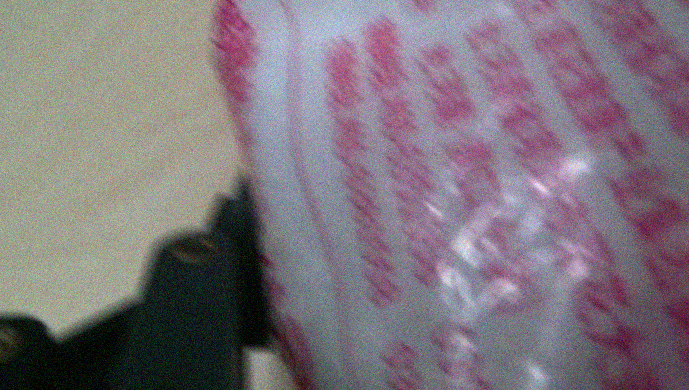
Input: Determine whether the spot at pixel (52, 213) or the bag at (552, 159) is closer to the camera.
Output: Looks like the bag at (552, 159).
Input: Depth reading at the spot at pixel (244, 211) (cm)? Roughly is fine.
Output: Approximately 8 centimeters.
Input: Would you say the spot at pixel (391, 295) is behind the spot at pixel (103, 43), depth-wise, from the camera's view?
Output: nope
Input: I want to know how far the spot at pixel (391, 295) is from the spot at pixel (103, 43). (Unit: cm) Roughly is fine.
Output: It's about 21 centimeters.
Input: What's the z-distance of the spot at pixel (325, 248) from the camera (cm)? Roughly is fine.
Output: About 7 centimeters.
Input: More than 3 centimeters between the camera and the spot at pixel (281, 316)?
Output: yep
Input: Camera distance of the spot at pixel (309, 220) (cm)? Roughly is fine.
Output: 7 centimeters.
